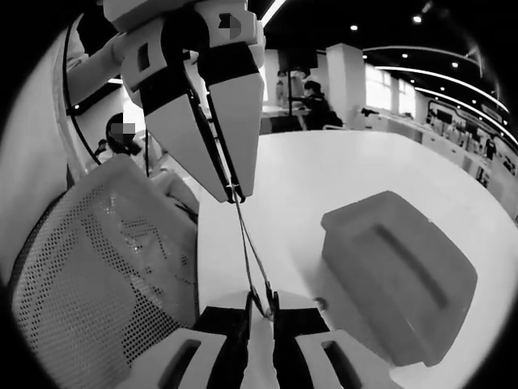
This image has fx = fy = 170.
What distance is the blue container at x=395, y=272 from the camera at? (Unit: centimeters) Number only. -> 13.3
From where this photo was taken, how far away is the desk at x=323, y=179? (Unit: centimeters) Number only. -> 31.4
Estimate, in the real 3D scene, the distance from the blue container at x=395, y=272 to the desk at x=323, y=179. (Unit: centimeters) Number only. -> 22.1
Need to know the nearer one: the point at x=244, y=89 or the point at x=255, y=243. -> point at x=244, y=89
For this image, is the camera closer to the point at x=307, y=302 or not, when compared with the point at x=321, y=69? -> Yes
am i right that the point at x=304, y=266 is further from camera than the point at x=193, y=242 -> No
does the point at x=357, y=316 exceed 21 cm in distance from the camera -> No
